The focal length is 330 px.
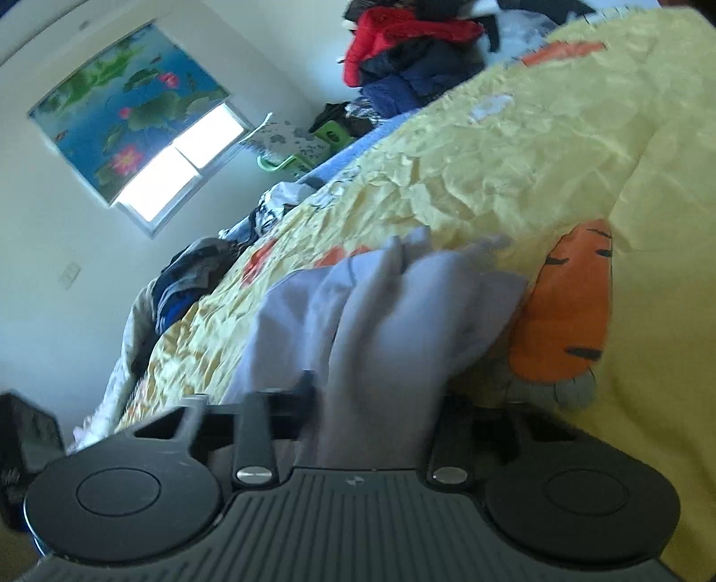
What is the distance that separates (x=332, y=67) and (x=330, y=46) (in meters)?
0.183

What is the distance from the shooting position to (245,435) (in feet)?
0.228

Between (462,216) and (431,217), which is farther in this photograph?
(431,217)

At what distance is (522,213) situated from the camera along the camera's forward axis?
6.43 inches

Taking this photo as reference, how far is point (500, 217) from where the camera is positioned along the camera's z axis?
0.578 feet

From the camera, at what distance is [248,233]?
1197 millimetres

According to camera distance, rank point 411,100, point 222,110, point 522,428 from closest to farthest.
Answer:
point 522,428 < point 411,100 < point 222,110

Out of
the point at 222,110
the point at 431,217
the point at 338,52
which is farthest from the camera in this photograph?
the point at 222,110

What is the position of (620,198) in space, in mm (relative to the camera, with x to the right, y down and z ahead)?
(125, -47, 113)

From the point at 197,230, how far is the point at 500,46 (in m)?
2.065

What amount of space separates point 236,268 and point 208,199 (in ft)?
5.608

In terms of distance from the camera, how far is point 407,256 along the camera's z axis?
16.2cm

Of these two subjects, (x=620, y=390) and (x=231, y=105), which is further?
(x=231, y=105)

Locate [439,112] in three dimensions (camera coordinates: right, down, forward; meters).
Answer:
(0.123, -0.266, 0.410)

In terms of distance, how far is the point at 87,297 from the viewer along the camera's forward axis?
5.436 feet

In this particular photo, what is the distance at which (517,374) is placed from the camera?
10.9 centimetres

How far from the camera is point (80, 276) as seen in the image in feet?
5.334

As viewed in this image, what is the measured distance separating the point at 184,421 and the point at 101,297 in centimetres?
228.8

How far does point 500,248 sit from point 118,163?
7.967ft

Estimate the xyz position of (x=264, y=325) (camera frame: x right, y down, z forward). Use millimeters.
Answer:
(-56, 17, 206)

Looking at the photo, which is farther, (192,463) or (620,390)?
(620,390)

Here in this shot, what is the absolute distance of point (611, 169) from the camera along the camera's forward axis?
0.127 meters

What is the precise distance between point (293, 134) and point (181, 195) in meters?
0.871
